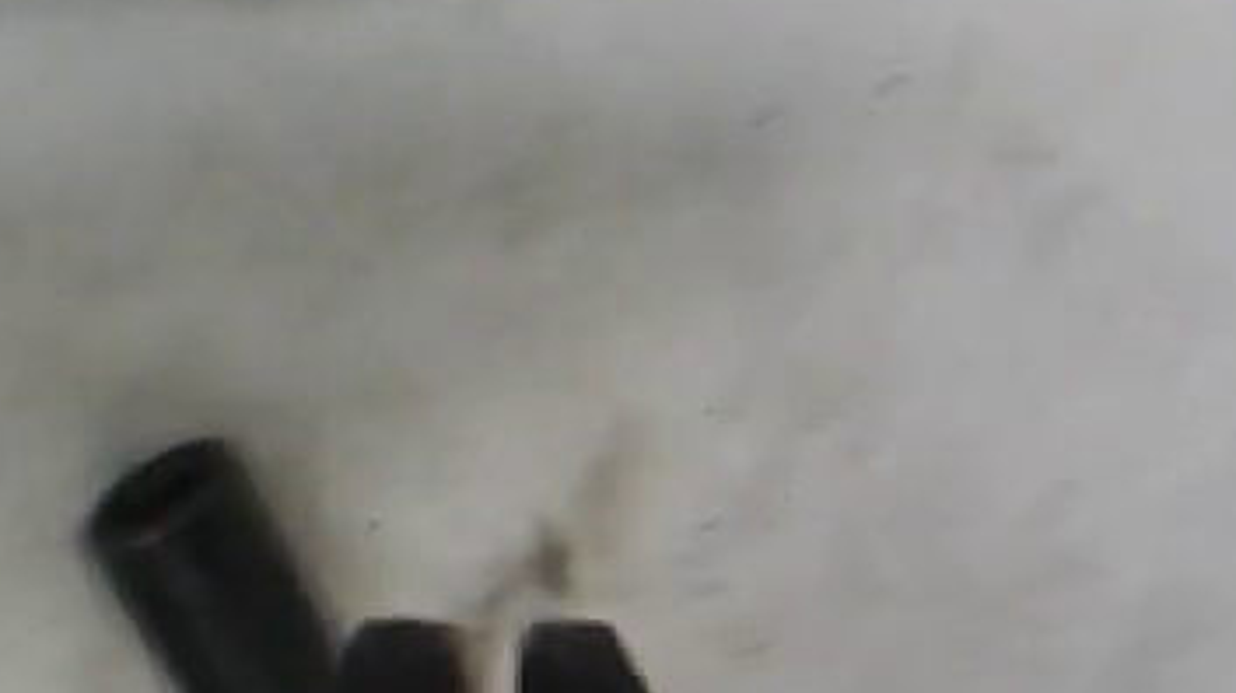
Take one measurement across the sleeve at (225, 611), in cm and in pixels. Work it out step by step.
Physical size ~ 1.8 cm
Endpoints: (151, 654), (297, 570)
Apparent size = sqrt((297 - 151)**2 + (654 - 570)**2) = 168 px
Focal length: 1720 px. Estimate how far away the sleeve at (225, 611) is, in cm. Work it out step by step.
Distance from the camera = focal length * physical size / apparent size = 1720 * 1.8 / 168 = 18.4 cm
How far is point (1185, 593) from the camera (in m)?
0.275
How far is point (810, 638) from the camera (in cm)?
24.4
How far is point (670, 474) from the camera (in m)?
0.228
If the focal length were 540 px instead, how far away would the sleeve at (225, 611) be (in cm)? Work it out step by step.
Distance from the camera = focal length * physical size / apparent size = 540 * 1.8 / 168 = 5.8 cm
